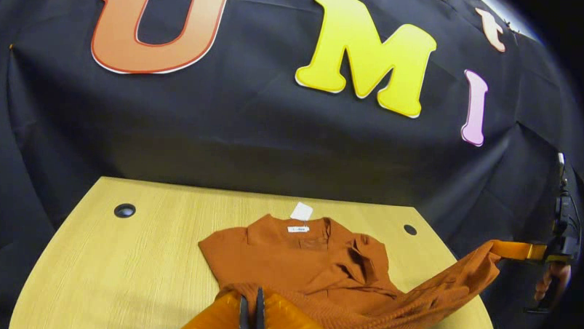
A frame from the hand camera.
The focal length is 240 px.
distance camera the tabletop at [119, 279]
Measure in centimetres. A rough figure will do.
Close to 27 cm.

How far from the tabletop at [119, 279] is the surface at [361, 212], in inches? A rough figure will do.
That's roughly 26 in.

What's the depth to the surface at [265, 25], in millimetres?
Close to 419 mm.

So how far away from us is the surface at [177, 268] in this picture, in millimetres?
Maybe 343 mm.

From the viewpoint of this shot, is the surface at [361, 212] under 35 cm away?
no

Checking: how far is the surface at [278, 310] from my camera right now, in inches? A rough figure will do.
I'd estimate 4 in.

